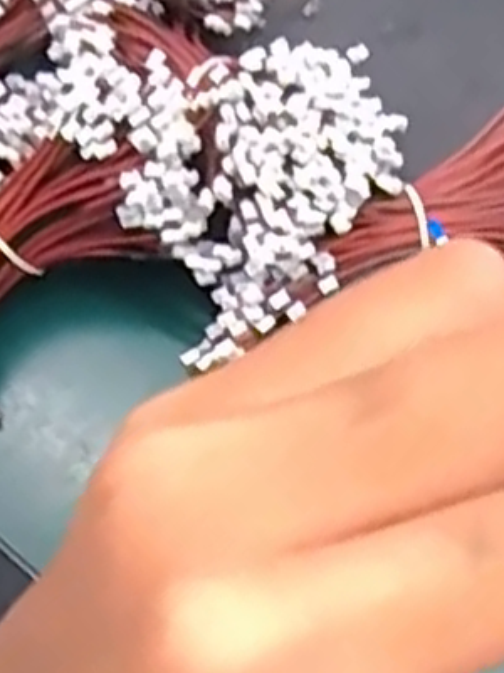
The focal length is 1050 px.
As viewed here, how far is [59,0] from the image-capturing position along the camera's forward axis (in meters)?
0.459

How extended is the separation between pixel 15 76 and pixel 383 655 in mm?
406

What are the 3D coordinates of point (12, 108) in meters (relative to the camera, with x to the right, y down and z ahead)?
(-0.100, -0.096, 0.452)

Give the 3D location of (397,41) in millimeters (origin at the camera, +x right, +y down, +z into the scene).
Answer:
(74, -149, 525)

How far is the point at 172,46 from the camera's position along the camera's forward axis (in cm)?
46.2

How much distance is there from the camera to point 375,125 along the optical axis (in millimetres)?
416

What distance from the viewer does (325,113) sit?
0.404 meters

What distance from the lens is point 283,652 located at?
3.69 inches

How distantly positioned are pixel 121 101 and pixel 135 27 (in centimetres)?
6.7

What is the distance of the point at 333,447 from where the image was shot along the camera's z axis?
0.109 metres

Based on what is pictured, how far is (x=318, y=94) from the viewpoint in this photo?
0.404 m

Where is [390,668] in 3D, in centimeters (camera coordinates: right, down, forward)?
(1.3, 3.1, 9.8)

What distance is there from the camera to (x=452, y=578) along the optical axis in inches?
4.01

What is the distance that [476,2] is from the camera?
0.531m
